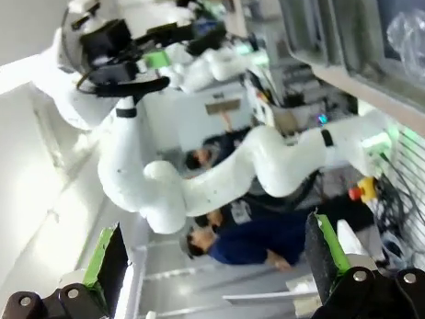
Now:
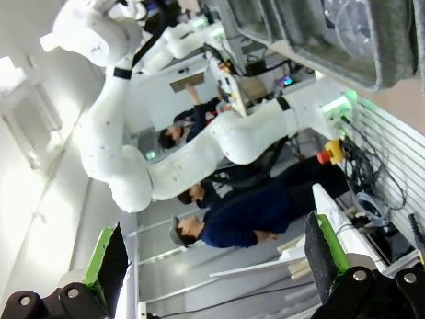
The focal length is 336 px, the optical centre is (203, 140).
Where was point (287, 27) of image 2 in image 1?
[346, 51]
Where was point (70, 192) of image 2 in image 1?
[89, 195]
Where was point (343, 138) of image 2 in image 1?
[379, 175]
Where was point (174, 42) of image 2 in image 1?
[216, 64]
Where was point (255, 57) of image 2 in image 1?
[293, 90]
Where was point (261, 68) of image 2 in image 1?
[299, 101]
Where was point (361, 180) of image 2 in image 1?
[390, 221]
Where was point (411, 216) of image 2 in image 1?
out of view
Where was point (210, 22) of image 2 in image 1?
[254, 49]
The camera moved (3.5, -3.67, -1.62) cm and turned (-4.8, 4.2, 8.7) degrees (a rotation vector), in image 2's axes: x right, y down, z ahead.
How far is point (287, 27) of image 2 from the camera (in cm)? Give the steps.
Same point in image 1: (346, 51)
Lens distortion: too large to triangulate
Depth ≈ 58.0 cm
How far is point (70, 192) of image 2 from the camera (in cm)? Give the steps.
Same point in image 1: (89, 195)
Lens distortion: too large to triangulate
Depth ≈ 315.7 cm
